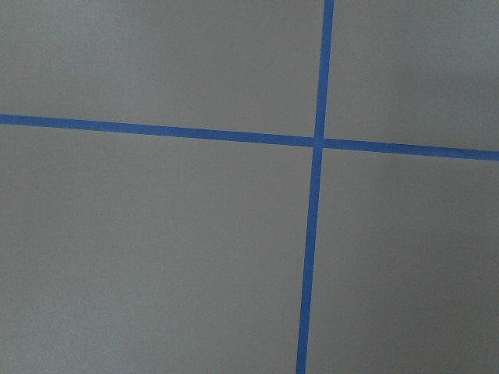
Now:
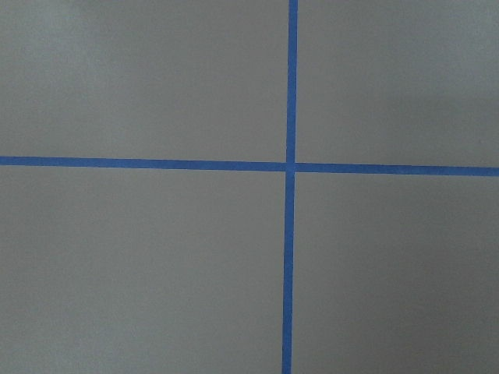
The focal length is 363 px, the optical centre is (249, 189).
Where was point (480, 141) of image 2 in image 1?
out of view
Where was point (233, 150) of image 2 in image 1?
[258, 121]
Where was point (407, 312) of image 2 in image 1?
[431, 301]
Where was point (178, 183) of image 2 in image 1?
[198, 153]
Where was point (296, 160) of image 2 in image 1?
[325, 136]
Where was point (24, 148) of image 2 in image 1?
[36, 107]
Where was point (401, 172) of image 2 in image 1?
[436, 154]
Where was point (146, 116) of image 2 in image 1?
[167, 80]
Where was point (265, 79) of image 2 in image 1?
[297, 46]
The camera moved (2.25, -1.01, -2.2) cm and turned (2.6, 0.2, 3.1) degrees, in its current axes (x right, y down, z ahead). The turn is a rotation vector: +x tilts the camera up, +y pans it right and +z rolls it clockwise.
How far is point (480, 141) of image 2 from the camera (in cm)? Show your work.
In image 1: out of view, so can't triangulate
Estimated depth ≈ 39.4 cm
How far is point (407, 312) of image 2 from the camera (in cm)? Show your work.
In image 1: (431, 301)
Lens distortion: small
Without the rotation = (431, 301) rotated by (-2.6, -0.2, -3.1) degrees = (438, 309)
Shift in x = 438 − 407 = 31 px
Pixels from centre = 438 − 249 = 189 px
Depth = (focal length × move right − pixels from centre × move ahead) / shift = (363 × 2.25 − 189 × (-2.2)) / 31 = (816.75 − (-415.8)) / 31 = 1232.55 / 31 = 39.8 cm
